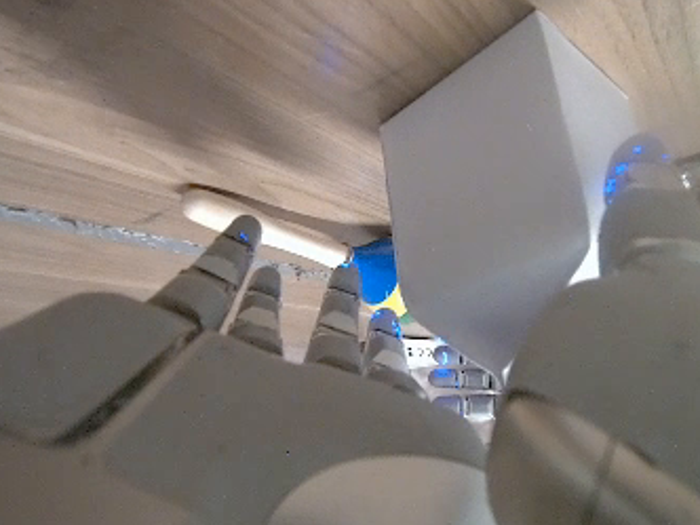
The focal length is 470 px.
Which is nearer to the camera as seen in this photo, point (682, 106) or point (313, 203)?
point (682, 106)

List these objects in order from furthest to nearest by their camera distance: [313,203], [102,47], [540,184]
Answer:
1. [313,203]
2. [102,47]
3. [540,184]

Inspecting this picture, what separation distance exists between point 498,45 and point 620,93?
0.06 metres

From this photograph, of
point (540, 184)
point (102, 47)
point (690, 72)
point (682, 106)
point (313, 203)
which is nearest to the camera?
point (540, 184)

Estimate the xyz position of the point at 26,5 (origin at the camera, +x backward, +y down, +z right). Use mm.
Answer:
(-137, -65, -86)

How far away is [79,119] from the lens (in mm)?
184

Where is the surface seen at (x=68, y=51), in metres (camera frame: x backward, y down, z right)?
(-0.153, -0.060, -0.085)

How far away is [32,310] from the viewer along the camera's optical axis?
42.2 cm

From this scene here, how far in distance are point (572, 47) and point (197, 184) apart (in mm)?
175

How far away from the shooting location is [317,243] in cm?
27.7

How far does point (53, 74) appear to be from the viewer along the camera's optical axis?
16.2 centimetres

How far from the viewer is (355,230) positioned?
0.31m

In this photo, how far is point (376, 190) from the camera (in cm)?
25.9

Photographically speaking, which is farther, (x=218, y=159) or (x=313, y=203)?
(x=313, y=203)

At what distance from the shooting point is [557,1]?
0.14m

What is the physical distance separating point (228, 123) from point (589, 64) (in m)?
0.14

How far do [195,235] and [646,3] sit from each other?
0.25m

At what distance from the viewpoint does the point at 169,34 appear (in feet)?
0.49

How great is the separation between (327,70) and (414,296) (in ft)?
0.26

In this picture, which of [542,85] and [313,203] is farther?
[313,203]

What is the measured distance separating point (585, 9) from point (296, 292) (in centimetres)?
34.7

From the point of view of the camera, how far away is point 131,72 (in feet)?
0.54

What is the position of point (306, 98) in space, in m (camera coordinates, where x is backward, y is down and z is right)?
(-0.180, -0.058, -0.015)
